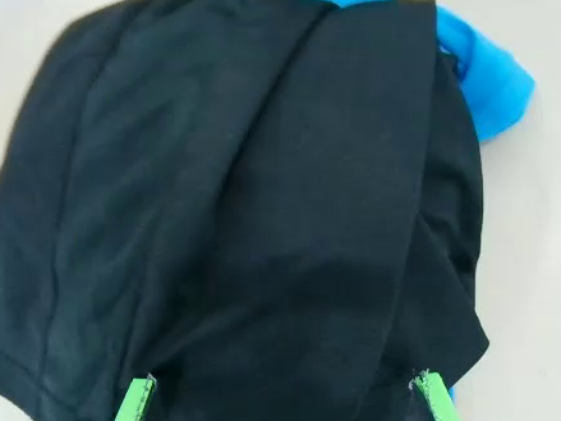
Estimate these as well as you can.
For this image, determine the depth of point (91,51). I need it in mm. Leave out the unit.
164

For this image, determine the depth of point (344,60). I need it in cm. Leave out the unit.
15.6

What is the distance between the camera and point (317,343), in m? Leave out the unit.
0.135

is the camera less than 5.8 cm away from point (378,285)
No

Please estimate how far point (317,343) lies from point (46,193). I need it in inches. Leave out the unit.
4.5

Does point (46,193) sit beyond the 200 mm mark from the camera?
No

